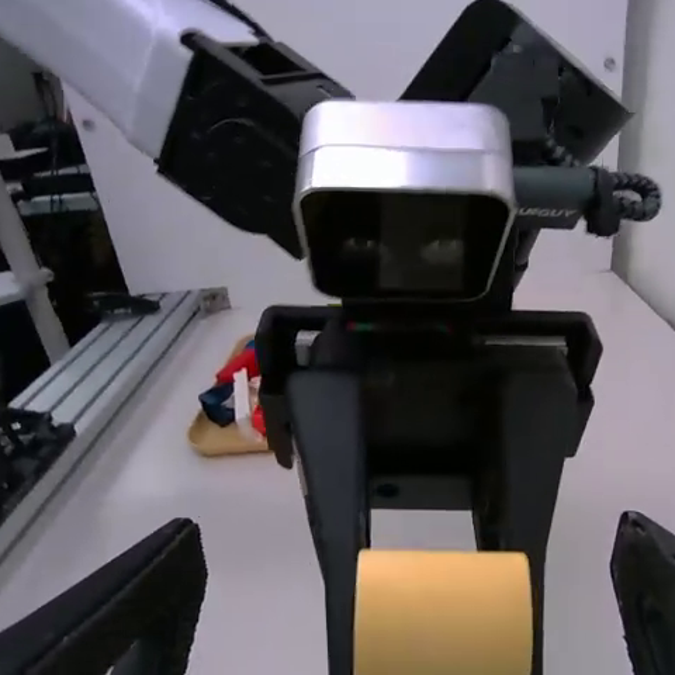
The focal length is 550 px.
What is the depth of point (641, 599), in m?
0.082
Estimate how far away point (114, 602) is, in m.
0.067
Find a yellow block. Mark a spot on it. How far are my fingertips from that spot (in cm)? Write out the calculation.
Where the fingertips would meet: pixel (406, 546), depth ≈ 9.5 cm
Yellow block: pixel (436, 612), depth ≈ 9.6 cm
Ahead = object depth - fingertip depth = 9.6 - 9.5 = 0.1 cm
Right of the fingertips ≈ 0.5 cm
Down from the fingertips ≈ 1.2 cm
Straight-line distance = √(ahead² + right² + down²) = √(0.1² + 0.5² + 1.2²) = 1.3 cm
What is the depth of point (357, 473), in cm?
12.7
